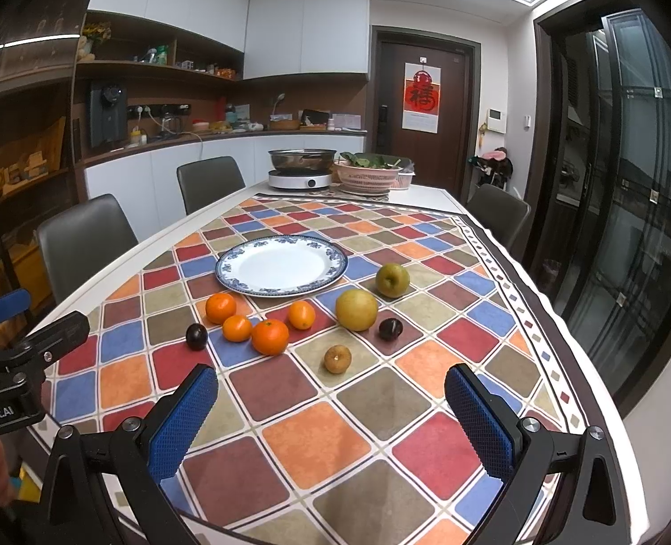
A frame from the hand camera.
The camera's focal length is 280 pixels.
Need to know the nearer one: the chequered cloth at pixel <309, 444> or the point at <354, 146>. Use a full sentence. When the chequered cloth at pixel <309, 444> and the point at <354, 146> are compared by distance to the camera, the closer is the chequered cloth at pixel <309, 444>.
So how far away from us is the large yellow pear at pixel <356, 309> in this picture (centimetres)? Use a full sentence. From the lens, the large yellow pear at pixel <356, 309> is about 30.3 cm away.
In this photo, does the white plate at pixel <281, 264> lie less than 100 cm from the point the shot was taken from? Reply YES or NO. YES.
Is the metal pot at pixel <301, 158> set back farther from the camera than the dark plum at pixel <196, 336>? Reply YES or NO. YES.
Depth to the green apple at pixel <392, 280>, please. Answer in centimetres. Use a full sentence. From the lens, the green apple at pixel <392, 280> is about 37.2 cm away.
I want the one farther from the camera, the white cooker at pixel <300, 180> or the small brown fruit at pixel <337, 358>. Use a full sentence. Looking at the white cooker at pixel <300, 180> and the small brown fruit at pixel <337, 358>, the one further back is the white cooker.
